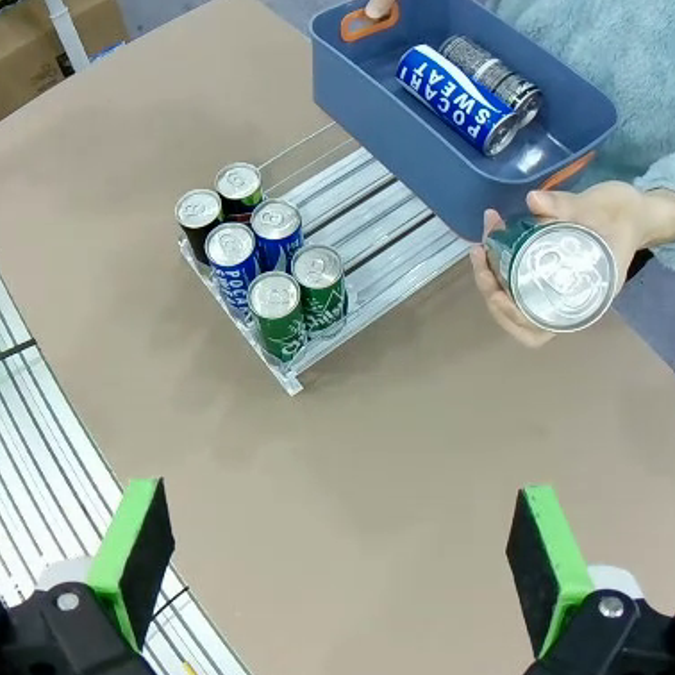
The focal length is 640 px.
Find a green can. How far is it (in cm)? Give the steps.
Position in the image: (277, 299)
Opposite edges: (255, 320), (303, 313)
Apparent span = √((303 − 255)² + (320 − 313)²) = 49 px
Physical span ≈ 4.7 cm
Distance from the camera = focal length × physical span ÷ apparent span = 640 × 4.7 ÷ 49 = 61.4 cm
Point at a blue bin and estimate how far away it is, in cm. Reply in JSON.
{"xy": [463, 183], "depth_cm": 55.1}
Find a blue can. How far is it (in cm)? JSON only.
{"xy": [486, 124], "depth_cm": 59.3}
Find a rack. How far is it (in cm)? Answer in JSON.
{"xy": [395, 249], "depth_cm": 79.3}
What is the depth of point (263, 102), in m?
0.918
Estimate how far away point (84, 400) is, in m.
0.729
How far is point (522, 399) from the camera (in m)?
0.709
